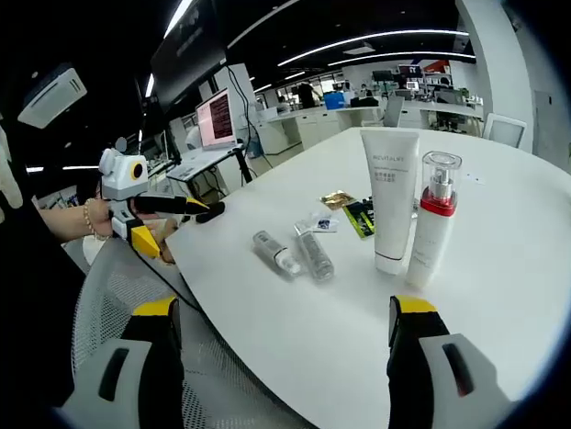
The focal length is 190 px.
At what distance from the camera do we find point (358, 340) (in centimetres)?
17.6

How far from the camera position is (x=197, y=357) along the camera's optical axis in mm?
189

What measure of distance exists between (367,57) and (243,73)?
3788 mm

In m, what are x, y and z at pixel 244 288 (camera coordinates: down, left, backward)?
(0.121, 0.066, -0.294)

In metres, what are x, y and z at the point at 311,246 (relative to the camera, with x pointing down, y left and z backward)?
(0.049, -0.040, -0.293)

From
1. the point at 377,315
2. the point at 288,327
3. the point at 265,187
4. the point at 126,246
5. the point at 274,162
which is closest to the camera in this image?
the point at 377,315

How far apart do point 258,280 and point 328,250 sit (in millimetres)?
126

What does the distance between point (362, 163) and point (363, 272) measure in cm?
43.4

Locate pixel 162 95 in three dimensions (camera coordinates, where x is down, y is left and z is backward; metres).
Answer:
(-0.612, 0.631, -0.713)

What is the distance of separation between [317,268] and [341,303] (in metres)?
0.060

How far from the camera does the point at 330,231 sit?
353 millimetres

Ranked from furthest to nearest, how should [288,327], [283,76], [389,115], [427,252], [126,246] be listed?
[283,76]
[389,115]
[126,246]
[288,327]
[427,252]

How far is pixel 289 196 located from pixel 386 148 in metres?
0.376

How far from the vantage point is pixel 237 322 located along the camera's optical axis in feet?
0.787

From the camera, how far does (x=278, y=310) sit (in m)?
0.244

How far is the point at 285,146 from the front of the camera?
155.41 inches

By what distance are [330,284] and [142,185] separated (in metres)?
0.335

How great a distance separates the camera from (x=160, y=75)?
0.635 meters

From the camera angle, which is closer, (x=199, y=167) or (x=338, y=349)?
(x=338, y=349)

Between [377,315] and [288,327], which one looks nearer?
[377,315]

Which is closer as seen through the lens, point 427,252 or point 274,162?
point 427,252

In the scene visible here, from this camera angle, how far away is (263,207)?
51.6cm

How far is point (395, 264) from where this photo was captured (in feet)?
0.724
